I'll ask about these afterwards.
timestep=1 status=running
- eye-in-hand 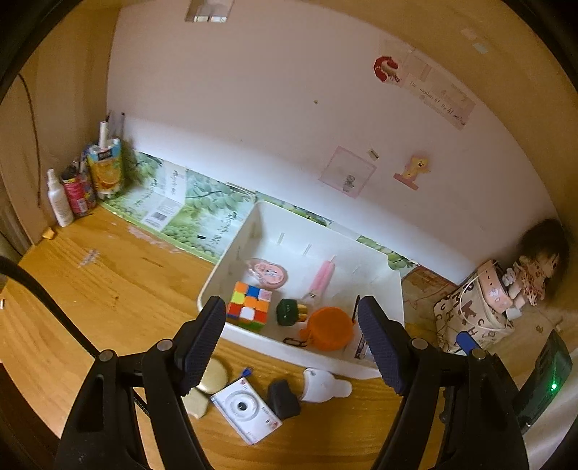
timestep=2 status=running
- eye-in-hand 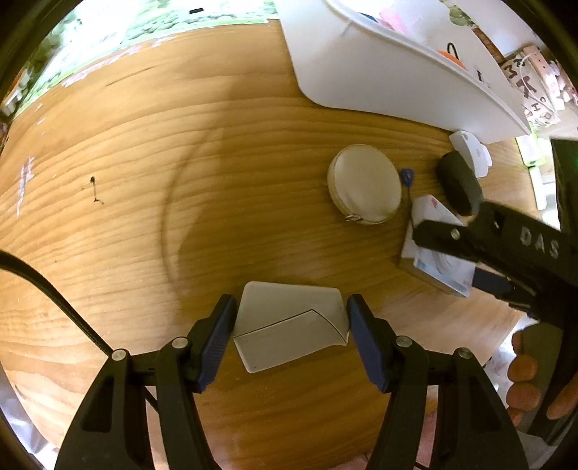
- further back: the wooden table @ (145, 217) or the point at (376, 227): The point at (376, 227).
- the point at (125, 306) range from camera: 10.7 cm.
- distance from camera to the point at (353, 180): 12.7 cm.
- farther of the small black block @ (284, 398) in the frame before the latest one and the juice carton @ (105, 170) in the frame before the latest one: The juice carton.
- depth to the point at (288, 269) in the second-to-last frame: 43.7 cm.
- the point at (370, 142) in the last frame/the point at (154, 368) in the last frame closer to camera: The point at (154, 368) in the last frame.
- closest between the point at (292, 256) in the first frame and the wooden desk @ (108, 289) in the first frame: The wooden desk @ (108, 289) in the first frame.
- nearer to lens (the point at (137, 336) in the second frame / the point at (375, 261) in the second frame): The point at (137, 336) in the second frame.
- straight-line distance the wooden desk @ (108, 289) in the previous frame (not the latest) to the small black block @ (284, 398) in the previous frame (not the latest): 32.9 cm.
